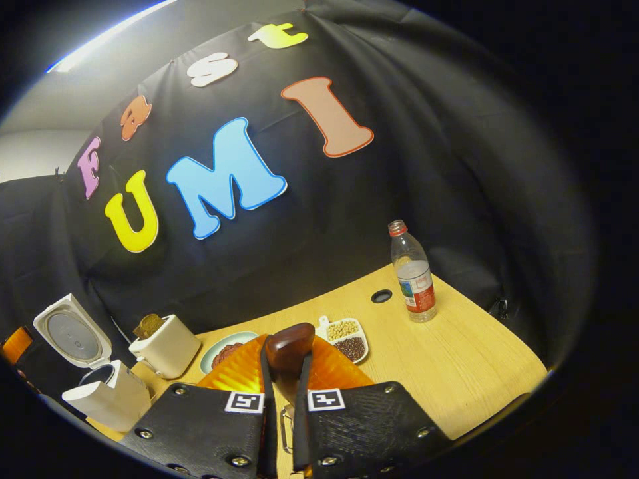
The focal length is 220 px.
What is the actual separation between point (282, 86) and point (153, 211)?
0.637 meters

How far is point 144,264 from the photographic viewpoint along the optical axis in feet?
2.004

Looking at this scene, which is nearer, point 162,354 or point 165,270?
point 162,354

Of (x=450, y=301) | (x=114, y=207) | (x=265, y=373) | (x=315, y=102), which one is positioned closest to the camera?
(x=265, y=373)

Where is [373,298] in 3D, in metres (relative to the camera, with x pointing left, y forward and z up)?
(-0.141, 0.510, -0.165)

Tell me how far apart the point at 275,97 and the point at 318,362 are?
673 millimetres

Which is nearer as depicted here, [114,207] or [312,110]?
[312,110]

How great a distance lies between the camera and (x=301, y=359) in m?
0.106

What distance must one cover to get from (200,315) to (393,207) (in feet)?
2.503

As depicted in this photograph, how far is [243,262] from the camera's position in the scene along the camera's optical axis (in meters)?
0.601

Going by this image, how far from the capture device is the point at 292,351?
10.6 cm

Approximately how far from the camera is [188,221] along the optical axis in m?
0.577

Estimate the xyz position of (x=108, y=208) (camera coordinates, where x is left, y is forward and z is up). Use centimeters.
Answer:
(87.9, 56.3, 16.2)

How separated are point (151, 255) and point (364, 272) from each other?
0.745m

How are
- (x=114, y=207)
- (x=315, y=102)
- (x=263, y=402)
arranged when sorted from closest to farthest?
(x=263, y=402), (x=315, y=102), (x=114, y=207)

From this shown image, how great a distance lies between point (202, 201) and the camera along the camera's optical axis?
560 mm

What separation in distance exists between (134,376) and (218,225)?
586 millimetres

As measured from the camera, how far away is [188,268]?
0.613 metres

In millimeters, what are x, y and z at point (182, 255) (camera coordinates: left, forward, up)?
(451, 604, -62)

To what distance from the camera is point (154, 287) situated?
631mm

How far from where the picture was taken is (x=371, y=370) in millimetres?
303

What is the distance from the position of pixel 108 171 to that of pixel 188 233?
57.7 cm

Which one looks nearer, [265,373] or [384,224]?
[265,373]
